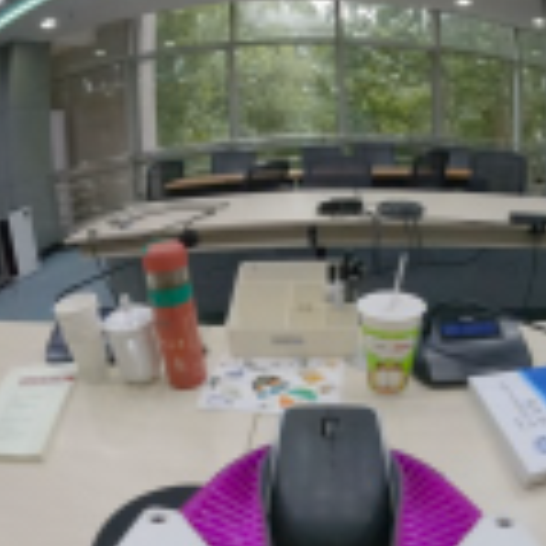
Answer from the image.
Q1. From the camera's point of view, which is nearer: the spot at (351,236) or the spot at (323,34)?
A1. The spot at (351,236)

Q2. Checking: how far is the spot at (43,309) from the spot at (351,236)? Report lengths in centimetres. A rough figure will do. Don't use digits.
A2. Two hundred sixty centimetres

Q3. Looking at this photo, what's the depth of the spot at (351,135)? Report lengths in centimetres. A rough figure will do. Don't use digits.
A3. Four hundred ninety-seven centimetres

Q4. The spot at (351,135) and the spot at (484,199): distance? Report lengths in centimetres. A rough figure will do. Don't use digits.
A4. Three hundred twenty centimetres

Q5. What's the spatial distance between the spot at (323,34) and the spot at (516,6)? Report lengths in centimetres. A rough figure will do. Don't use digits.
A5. Two hundred fifty-three centimetres

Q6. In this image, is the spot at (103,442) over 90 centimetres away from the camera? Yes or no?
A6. No

